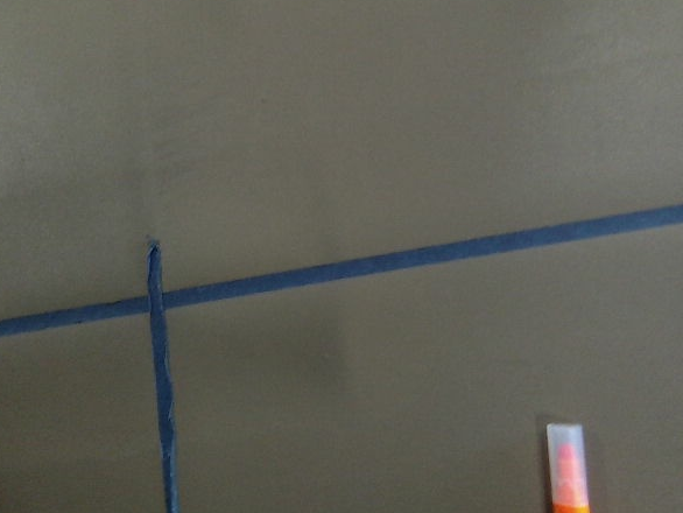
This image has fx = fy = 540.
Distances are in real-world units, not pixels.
- the spot at (x=541, y=251) distance from the spot at (x=441, y=131): 8.7 centimetres
- depth reading for the spot at (x=508, y=9): 31.8 centimetres
- range to the spot at (x=262, y=240): 31.0 centimetres
